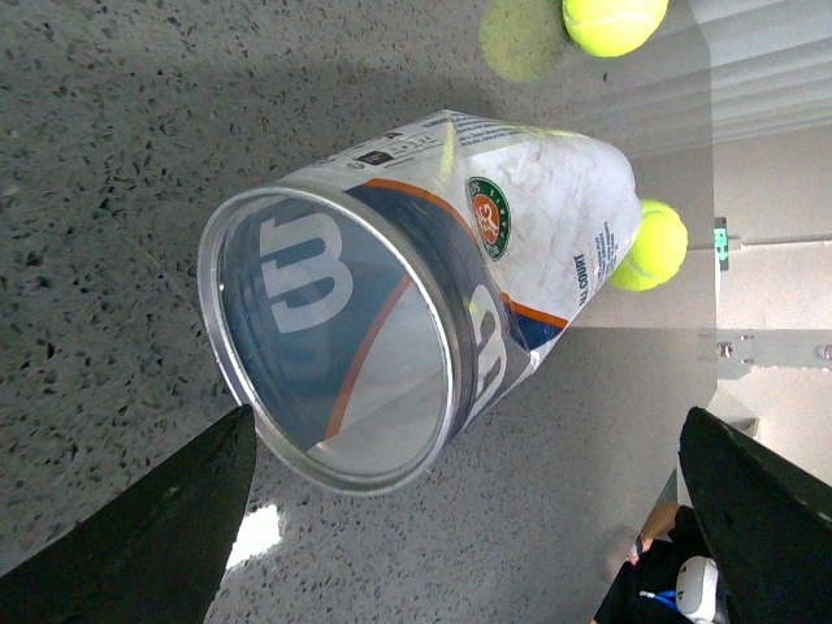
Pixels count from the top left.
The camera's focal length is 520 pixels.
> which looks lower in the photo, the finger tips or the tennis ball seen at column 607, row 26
The finger tips.
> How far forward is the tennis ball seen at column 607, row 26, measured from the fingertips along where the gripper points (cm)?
About 29.9 cm.
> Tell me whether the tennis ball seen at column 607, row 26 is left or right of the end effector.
Right.
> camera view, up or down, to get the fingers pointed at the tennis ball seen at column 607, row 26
Up.
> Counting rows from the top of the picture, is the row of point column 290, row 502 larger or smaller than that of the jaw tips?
Larger.
